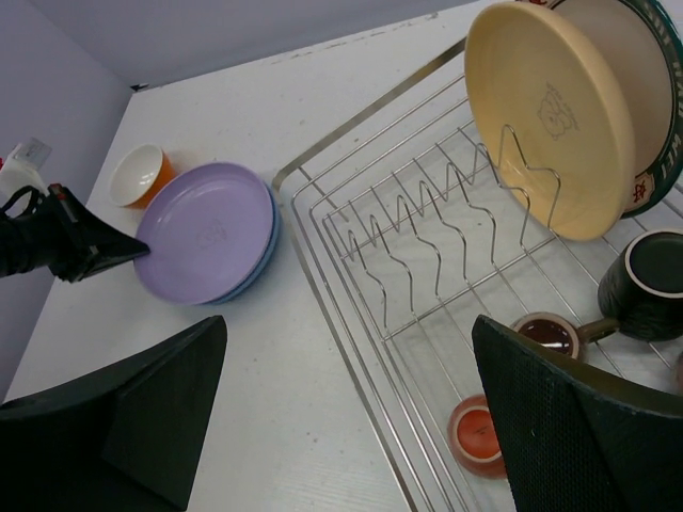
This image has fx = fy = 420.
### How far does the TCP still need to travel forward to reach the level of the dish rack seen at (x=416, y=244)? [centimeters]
23.0 cm

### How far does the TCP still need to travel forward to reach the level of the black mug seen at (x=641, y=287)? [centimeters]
7.7 cm

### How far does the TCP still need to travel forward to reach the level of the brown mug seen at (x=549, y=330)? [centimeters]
6.1 cm

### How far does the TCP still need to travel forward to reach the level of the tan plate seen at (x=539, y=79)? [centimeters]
23.8 cm

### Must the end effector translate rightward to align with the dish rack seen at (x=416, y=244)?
yes

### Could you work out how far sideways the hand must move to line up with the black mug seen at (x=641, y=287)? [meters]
right 0.189 m

